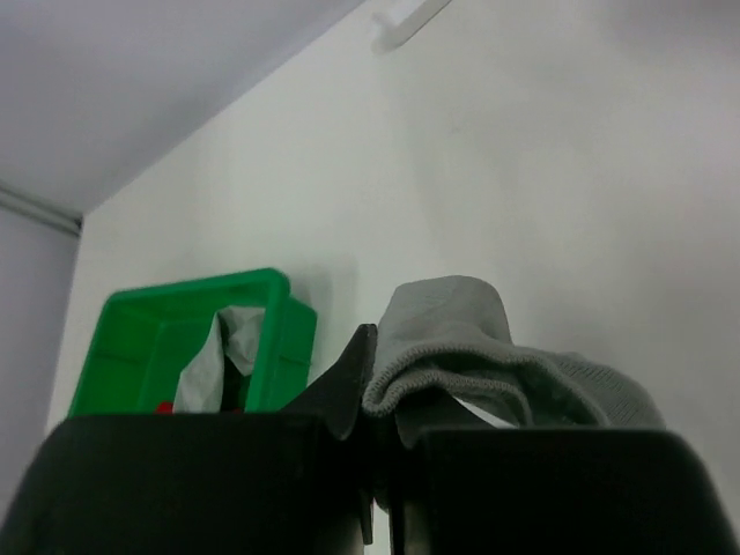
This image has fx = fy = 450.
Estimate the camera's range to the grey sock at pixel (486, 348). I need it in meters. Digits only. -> 0.100
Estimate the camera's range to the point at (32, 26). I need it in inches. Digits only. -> 19.8
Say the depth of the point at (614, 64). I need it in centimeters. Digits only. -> 31.2
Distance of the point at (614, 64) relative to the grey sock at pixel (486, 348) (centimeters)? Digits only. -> 30.4
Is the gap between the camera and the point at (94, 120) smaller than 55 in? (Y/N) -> Y
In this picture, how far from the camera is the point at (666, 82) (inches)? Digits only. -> 11.3
